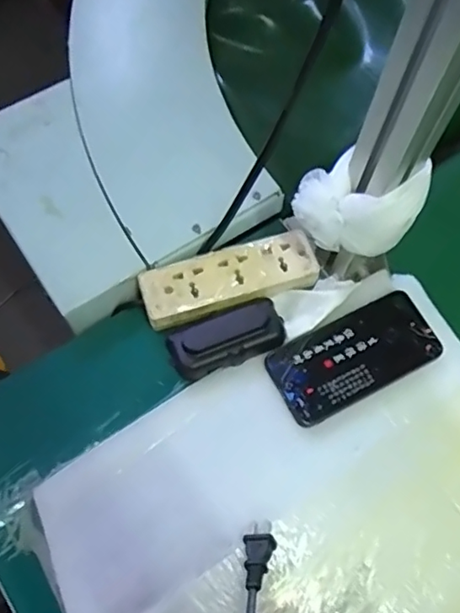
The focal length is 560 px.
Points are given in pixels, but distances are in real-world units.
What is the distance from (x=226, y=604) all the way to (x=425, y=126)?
38.2cm

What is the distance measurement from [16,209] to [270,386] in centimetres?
29.5

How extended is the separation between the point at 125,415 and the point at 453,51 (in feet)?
1.23

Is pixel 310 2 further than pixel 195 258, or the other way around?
pixel 310 2

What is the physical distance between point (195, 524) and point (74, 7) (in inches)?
22.93

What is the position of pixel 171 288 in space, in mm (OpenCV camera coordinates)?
(-55, -16, 521)

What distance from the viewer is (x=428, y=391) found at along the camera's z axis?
506 millimetres

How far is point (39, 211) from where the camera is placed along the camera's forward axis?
0.54m

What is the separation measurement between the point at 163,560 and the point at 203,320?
0.21m

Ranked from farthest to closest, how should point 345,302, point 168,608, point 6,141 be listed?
point 6,141 > point 345,302 > point 168,608

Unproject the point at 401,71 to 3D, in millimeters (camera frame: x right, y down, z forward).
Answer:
(104, -142, 347)

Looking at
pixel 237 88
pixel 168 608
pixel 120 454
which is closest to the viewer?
pixel 168 608

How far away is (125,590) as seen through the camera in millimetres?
441

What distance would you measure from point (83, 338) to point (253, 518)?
23.2cm

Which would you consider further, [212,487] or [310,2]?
[310,2]

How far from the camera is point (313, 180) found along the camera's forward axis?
45.8 cm

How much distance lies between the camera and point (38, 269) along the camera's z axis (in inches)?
20.00

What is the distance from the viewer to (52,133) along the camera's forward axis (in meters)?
0.59

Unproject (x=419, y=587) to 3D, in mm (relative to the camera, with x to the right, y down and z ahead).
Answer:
(155, 228, 443)

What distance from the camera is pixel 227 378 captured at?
1.669 ft

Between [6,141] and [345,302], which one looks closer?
[345,302]

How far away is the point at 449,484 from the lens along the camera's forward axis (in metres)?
0.48

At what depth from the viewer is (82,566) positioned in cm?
44.6
